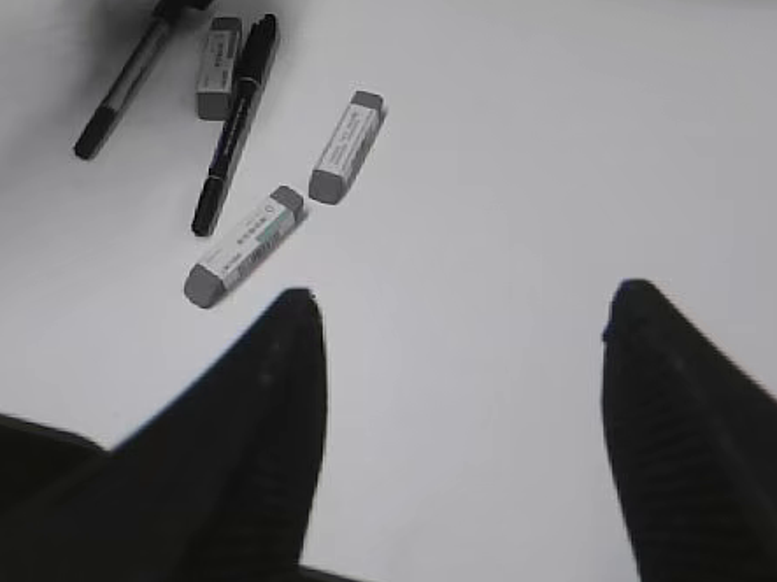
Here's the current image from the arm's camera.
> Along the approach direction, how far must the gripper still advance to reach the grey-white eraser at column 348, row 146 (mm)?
269
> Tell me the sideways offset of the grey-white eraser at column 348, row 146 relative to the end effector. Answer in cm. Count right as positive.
-5
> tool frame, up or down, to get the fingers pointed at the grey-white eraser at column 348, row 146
down
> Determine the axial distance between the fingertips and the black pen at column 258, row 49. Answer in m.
0.32
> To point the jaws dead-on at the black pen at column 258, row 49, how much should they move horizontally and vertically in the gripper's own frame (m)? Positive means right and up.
[-0.10, -0.05]
